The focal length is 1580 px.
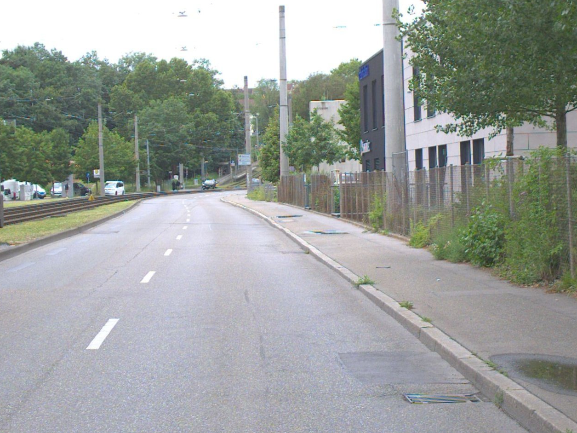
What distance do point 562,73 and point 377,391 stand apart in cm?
1286

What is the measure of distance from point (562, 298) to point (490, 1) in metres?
6.91

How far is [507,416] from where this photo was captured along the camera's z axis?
406 inches

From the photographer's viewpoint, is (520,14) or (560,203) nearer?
(560,203)

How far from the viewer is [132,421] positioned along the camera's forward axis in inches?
392

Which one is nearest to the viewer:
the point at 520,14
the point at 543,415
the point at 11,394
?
the point at 543,415

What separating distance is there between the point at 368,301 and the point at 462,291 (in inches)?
47.3

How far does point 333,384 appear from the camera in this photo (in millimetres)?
11788

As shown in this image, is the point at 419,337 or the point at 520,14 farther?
the point at 520,14

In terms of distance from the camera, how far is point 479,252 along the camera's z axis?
2590 cm

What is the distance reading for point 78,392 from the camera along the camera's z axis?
11.3m

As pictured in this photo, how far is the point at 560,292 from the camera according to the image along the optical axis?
61.9 ft

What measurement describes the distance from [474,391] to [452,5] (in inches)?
664

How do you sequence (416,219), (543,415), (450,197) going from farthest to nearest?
(416,219), (450,197), (543,415)

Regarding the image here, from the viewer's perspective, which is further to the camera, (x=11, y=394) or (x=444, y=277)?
(x=444, y=277)

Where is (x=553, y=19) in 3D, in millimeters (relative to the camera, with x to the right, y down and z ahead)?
(3684, -2720, 21984)

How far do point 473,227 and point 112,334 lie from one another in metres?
13.0

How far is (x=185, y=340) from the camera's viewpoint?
15.0 meters

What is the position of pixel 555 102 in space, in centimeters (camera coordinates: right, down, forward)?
(468, -198, 2774)

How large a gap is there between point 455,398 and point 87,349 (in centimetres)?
411

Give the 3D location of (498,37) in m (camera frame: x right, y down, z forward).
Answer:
(3.08, -2.59, 23.11)

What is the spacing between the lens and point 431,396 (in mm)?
11457

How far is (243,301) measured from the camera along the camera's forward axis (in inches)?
766
